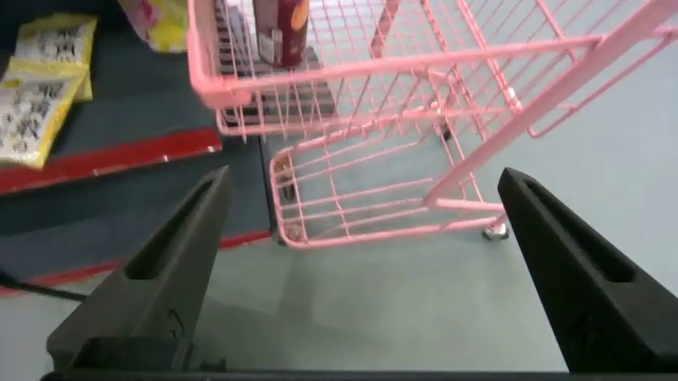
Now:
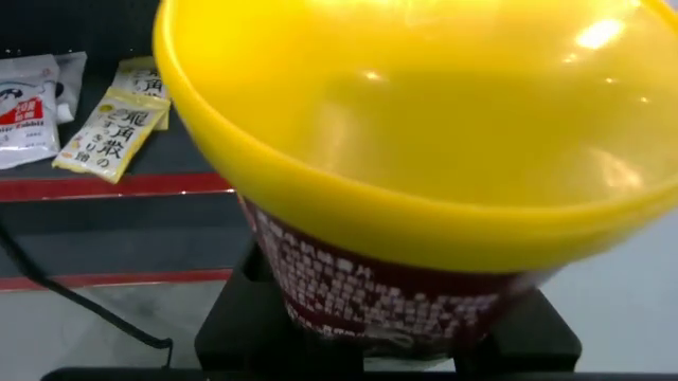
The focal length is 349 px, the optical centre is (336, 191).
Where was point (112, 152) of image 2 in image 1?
[29, 133]
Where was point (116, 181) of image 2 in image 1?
[40, 165]
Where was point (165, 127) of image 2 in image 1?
[89, 95]
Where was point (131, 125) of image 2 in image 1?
[46, 99]
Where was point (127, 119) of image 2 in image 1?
[40, 92]
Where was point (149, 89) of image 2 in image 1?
[61, 53]
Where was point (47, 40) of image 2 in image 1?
out of view
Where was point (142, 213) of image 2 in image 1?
[106, 198]
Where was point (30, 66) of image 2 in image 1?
out of view
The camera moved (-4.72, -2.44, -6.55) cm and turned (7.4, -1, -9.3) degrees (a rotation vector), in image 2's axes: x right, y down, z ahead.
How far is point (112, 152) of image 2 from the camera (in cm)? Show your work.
Same point in image 1: (29, 133)
Lens distortion: small
Corrected for the turn = (29, 133) rotated by (-7.4, 1, 9.3) degrees = (55, 133)
Disparity in x = 55 - 112 = -57 px
Pixels from centre = 55 - 336 = -281 px
Depth = (focal length * move right - pixels from centre * move ahead) / disparity = (349 * (-4.72) - (-281) * (-6.55)) / (-57) = (-1647.28 - 1840.55) / (-57) = -3487.83 / (-57) = 61.2 cm
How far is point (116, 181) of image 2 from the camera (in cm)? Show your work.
Same point in image 1: (40, 165)
Lens distortion: small
Corrected for the turn = (40, 165) rotated by (-7.4, 1, 9.3) degrees = (57, 164)
Disparity in x = 57 - 116 = -59 px
Pixels from centre = 57 - 336 = -279 px
Depth = (focal length * move right - pixels from centre * move ahead) / disparity = (349 * (-4.72) - (-279) * (-6.55)) / (-59) = (-1647.28 - 1827.45) / (-59) = -3474.73 / (-59) = 58.9 cm
